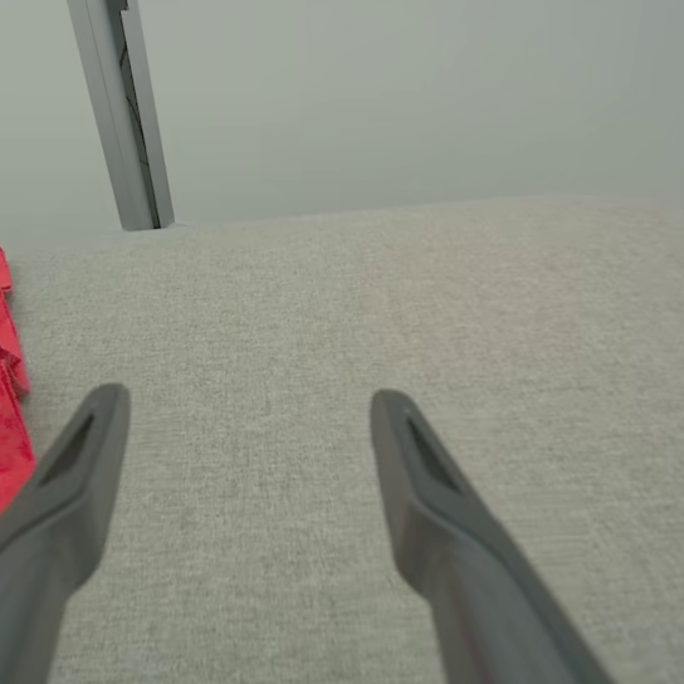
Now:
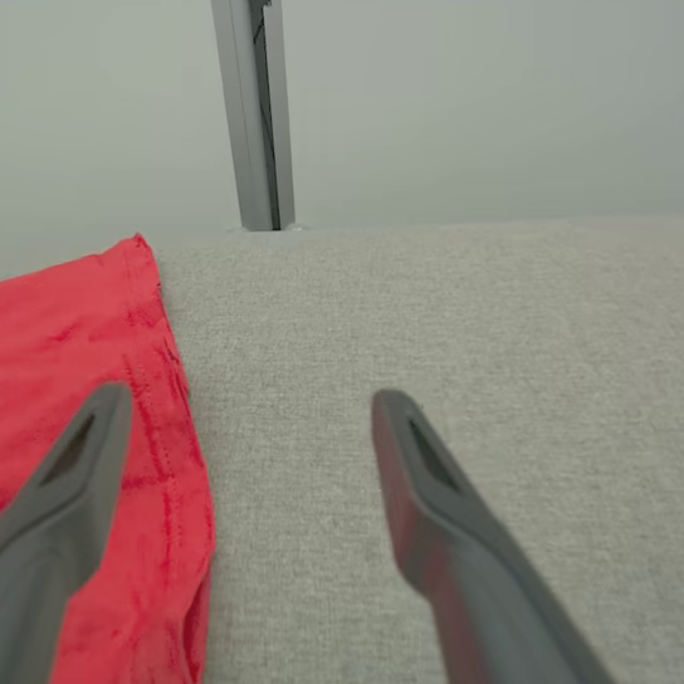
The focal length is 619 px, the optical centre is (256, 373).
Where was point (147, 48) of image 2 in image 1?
[8, 54]
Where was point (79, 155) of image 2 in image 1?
out of view
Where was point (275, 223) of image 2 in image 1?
[155, 222]
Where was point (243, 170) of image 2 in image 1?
[118, 173]
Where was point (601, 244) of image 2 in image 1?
[430, 227]
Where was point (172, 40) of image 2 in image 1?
[33, 46]
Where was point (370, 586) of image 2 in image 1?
[183, 550]
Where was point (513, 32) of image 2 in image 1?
[362, 32]
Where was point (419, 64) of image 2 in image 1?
[278, 65]
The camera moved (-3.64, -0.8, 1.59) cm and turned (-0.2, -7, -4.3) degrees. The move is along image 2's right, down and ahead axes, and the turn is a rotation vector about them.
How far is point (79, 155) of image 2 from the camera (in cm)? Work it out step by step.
Same point in image 1: out of view, so can't triangulate
Estimated depth ≈ 68.8 cm
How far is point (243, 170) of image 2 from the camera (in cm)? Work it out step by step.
Same point in image 1: (118, 173)
Lens distortion: small
Corrected for the turn = (118, 173) rotated by (0.2, 7, 4.3) degrees = (211, 167)
Parallax in x = 211 − 243 = -32 px
Pixels from centre = 211 − 256 = -45 px
Depth = (focal length × move right − pixels from centre × move ahead) ÷ parallax = (619 × (-3.64) − (-45) × 1.59) ÷ (-32) = (-2253.16 − (-71.55)) ÷ (-32) = -2181.61 ÷ (-32) = 68.2 cm
